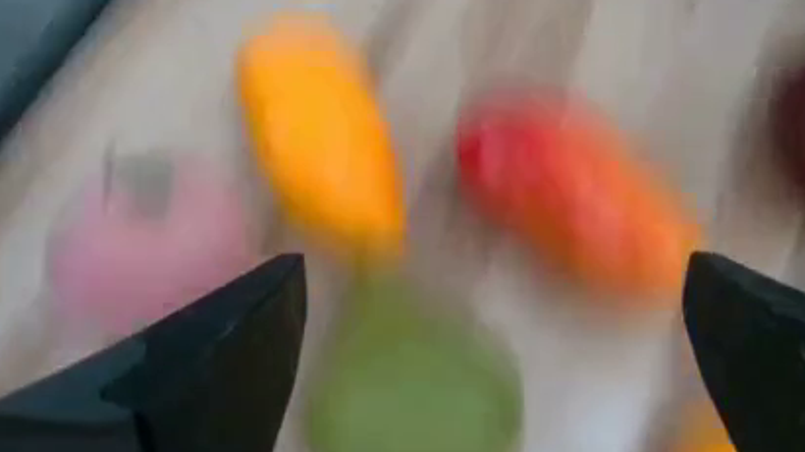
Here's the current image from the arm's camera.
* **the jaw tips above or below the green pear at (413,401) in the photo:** Above
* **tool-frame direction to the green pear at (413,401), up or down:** Down
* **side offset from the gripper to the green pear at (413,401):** Left by 1.8 cm
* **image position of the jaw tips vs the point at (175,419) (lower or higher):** Higher
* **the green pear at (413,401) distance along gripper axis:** 13.0 cm
